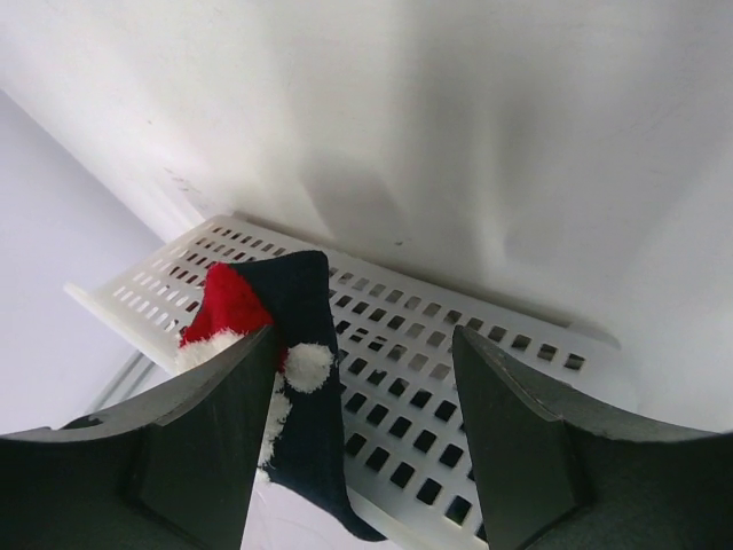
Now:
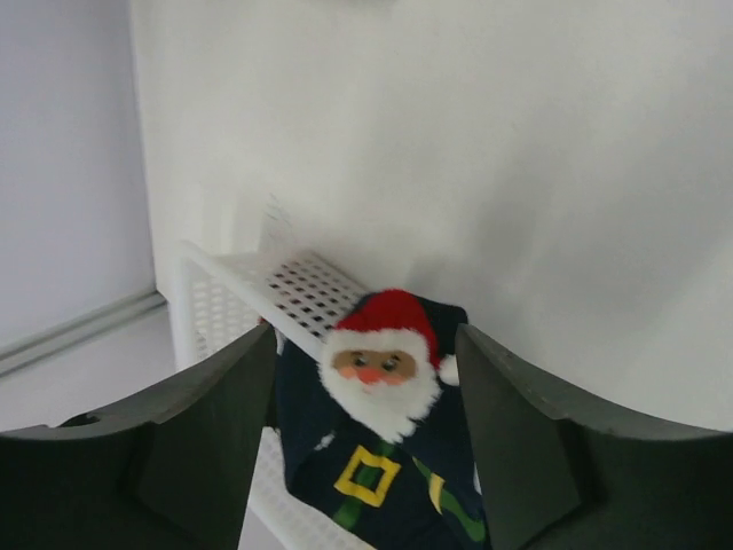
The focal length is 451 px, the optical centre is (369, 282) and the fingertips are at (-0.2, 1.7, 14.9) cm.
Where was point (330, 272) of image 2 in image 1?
[245, 229]
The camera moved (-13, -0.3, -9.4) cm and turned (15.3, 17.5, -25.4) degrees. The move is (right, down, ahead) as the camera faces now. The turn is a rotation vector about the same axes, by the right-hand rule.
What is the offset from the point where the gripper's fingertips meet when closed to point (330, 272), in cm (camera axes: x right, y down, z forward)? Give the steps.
Same point in image 1: (245, 229)
Lens distortion: small
Without the rotation = (245, 229) rotated by (-15.3, -17.5, 25.4) degrees = (98, 261)
Disparity in x = 98 - 330 = -232 px
Pixels from centre = 98 - 369 = -271 px
Depth = (focal length * move right - pixels from centre * move ahead) / disparity = (451 * (-13) - (-271) * (-9.4)) / (-232) = (-5863 - 2547.4) / (-232) = -8410.4 / (-232) = 36.3 cm
Right of the camera = (x - centre x) * depth / focal length = (330 - 369) * 36.3 / 451 = -3.1 cm
Down from the camera = (y - centre y) * depth / focal length = (272 - 282) * 36.3 / 451 = -0.8 cm
From the fingertips = (right, down, depth) - fingertips = (-3.1, -0.8, 36.3) - (-0.2, 1.7, 14.9) = (-2.9, -2.5, 21.4) cm
Between the fingers? no
